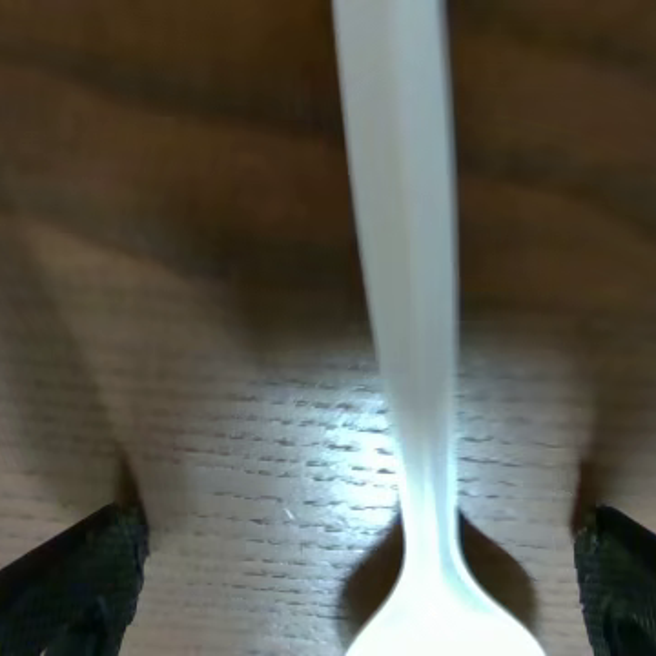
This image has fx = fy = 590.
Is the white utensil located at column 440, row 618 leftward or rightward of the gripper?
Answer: right
